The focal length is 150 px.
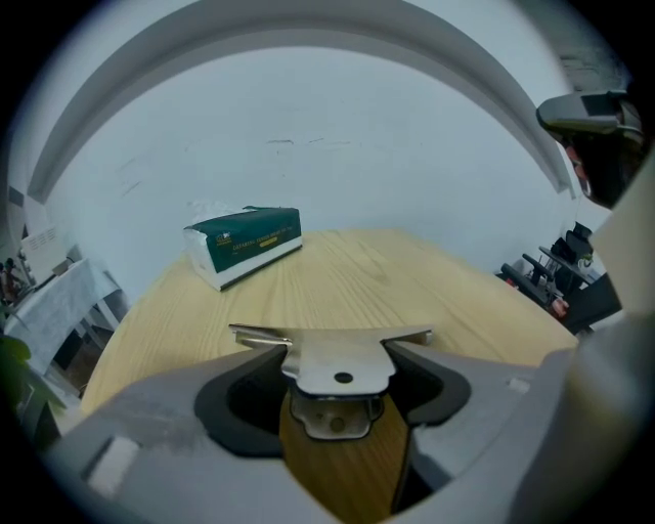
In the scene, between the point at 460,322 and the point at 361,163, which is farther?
the point at 361,163

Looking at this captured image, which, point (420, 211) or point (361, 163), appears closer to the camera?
point (361, 163)

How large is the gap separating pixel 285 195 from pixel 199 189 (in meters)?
0.297

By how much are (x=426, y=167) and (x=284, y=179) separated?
1.604 feet

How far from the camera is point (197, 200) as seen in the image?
15.73 inches

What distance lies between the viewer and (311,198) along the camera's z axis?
0.460 metres

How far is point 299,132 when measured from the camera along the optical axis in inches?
14.27

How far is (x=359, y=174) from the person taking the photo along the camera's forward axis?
44.2cm

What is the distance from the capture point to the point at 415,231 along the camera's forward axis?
1.829ft

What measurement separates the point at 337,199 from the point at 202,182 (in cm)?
44.8

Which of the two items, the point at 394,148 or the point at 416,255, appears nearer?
the point at 416,255

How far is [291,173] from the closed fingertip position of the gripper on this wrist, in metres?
0.465

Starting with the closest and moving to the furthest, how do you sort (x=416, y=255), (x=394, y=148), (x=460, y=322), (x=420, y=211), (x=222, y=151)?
(x=460, y=322) < (x=416, y=255) < (x=222, y=151) < (x=394, y=148) < (x=420, y=211)

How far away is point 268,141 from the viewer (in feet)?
1.188

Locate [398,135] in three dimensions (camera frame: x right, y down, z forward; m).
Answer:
(0.220, -0.417, 0.389)

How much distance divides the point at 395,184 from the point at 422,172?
0.119 m

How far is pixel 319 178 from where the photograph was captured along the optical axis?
435mm

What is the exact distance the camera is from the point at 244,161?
0.376 meters

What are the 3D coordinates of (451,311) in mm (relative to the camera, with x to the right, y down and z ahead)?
(150, 59, 158)

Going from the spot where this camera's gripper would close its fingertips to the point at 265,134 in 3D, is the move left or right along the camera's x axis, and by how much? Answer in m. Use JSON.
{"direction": "left", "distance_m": 0.196}

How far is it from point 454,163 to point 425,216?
0.836 ft

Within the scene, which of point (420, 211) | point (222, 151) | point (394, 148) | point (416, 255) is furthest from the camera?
point (420, 211)

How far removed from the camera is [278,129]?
0.349 m

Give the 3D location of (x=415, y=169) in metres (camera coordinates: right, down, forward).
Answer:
(0.293, -0.330, 0.446)

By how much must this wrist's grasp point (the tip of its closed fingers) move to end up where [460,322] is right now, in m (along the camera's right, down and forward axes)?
(0.141, 0.014, 0.031)

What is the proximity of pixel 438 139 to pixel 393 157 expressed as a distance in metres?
0.210
